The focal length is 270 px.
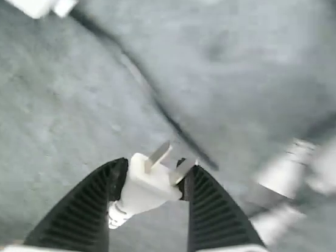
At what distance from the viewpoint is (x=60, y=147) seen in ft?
0.580

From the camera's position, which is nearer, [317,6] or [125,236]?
[317,6]

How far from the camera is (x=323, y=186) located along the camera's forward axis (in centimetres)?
17.4

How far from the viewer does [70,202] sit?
0.093m

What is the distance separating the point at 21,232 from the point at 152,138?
12.2cm

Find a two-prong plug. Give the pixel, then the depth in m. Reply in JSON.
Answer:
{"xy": [142, 186], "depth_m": 0.110}

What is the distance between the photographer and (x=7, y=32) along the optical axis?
148 mm

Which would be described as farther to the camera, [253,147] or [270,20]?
[253,147]

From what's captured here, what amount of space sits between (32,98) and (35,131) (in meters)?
0.022

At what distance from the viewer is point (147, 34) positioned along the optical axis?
0.151 m

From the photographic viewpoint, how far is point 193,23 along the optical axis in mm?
150

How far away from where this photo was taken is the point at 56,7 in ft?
0.444

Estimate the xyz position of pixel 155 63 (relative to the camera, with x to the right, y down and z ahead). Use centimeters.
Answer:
(-0.7, -3.6, 15.8)

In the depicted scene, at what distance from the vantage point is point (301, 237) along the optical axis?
0.703ft

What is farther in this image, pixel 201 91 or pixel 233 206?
pixel 201 91

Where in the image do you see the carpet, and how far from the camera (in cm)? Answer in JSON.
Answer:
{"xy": [239, 49], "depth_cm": 15.7}

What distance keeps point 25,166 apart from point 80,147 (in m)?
0.040

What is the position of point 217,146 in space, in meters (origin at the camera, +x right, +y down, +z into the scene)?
(0.033, 0.014, 0.181)

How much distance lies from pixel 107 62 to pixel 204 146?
81 millimetres
